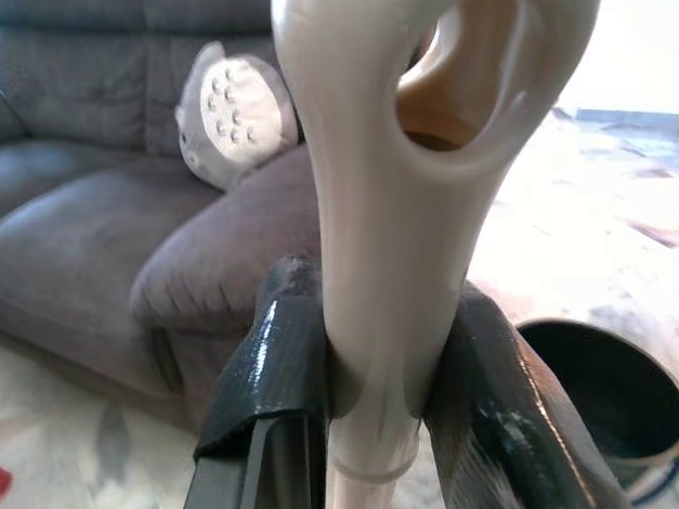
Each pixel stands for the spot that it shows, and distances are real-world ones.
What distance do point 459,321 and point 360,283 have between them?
18mm

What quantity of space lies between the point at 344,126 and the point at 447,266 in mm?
25

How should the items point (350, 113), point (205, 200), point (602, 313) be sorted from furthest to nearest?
1. point (602, 313)
2. point (205, 200)
3. point (350, 113)

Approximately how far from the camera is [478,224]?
0.199 ft

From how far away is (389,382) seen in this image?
0.237 ft

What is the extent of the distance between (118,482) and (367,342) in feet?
3.265

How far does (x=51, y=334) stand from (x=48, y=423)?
0.891 feet

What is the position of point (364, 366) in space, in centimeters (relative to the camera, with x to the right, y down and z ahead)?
(0.4, 1.8, 6.9)

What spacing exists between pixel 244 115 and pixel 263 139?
0.067m

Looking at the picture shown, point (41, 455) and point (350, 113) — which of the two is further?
point (41, 455)

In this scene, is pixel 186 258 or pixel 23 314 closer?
pixel 186 258

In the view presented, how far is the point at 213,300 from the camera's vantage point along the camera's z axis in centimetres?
53.7

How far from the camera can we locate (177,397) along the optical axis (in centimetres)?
78.3

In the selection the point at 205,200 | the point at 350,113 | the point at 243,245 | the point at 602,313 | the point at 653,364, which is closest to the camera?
the point at 350,113

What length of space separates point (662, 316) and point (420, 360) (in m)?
1.412

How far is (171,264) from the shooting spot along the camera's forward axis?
581 mm

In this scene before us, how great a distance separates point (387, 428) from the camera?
3.26 inches

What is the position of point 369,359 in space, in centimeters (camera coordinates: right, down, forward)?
(0.5, 1.6, 6.8)

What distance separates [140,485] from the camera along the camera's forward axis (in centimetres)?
84.4

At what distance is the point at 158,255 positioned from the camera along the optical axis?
62.3 cm

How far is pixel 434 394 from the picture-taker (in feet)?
0.242

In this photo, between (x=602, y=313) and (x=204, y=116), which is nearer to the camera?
(x=204, y=116)

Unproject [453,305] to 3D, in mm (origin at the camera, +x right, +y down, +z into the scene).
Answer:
(17, 8, 67)
